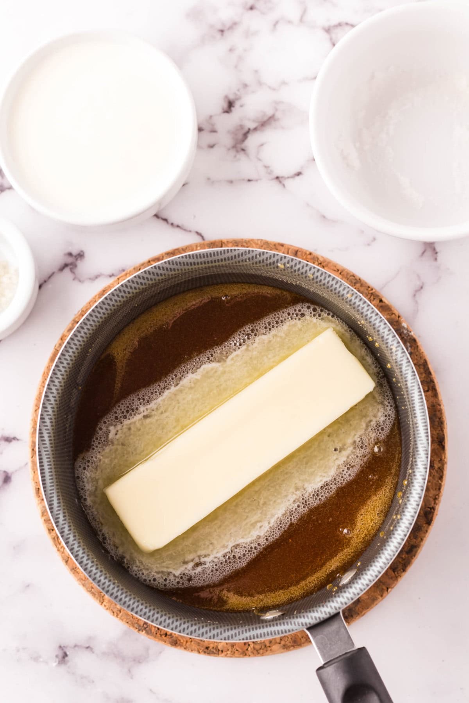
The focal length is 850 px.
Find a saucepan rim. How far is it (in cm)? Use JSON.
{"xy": [269, 617], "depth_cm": 36.0}
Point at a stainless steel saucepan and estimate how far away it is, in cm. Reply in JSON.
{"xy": [153, 603], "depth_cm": 35.2}
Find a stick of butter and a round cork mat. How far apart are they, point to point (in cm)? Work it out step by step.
Stick of butter: pixel (237, 442), depth ≈ 36.6 cm
Round cork mat: pixel (409, 543), depth ≈ 36.4 cm
Offset in the image plane ≈ 8.6 cm
Depth offset = 36.6 - 36.4 = 0.2 cm
Distance = sqrt(offset in the image plane^2 + depth offset^2) = sqrt(8.6^2 + 0.2^2) = 8.6 cm
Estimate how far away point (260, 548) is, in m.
0.379
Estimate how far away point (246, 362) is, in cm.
38.5
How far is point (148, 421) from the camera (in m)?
0.382
